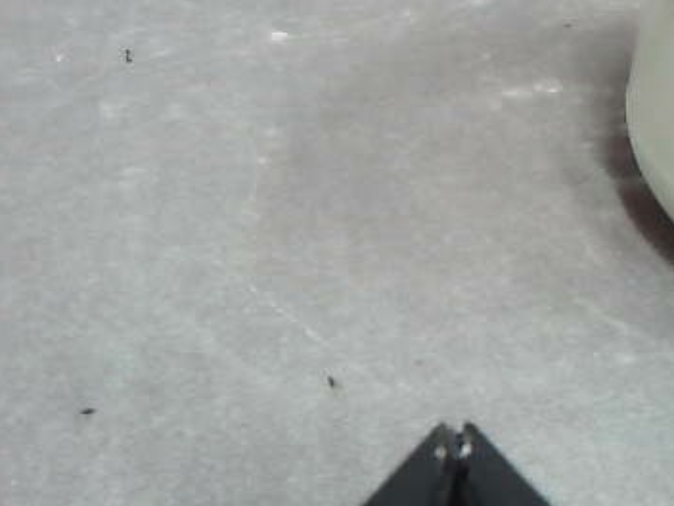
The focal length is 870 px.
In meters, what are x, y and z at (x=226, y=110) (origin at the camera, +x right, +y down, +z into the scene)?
(-0.049, -0.065, 0.409)

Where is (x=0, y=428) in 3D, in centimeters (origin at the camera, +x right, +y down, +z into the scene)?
(-9.5, 5.1, 26.5)

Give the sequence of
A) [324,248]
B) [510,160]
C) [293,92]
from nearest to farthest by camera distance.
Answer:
[324,248], [510,160], [293,92]

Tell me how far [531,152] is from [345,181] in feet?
0.268

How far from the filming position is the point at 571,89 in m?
0.411

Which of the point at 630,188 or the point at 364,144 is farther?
the point at 364,144

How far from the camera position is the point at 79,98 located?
1.389ft

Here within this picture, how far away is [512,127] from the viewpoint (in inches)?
15.18

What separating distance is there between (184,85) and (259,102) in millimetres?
40

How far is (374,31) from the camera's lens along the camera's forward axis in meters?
0.472

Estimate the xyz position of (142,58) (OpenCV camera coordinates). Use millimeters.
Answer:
(-95, -97, 455)

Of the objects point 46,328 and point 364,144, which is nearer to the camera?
point 46,328

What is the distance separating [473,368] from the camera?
26.9 cm

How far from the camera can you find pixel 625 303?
288 millimetres

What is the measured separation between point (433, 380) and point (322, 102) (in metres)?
0.185

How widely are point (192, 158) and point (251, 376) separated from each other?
0.440 feet

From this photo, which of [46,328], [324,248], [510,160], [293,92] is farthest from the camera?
[293,92]

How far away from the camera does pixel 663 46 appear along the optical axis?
268mm

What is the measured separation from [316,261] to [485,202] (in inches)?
2.88

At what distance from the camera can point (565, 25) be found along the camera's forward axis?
46.7 centimetres

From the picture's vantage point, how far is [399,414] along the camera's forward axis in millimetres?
257

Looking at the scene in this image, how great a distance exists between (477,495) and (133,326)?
0.690 ft

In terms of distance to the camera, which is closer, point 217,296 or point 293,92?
point 217,296
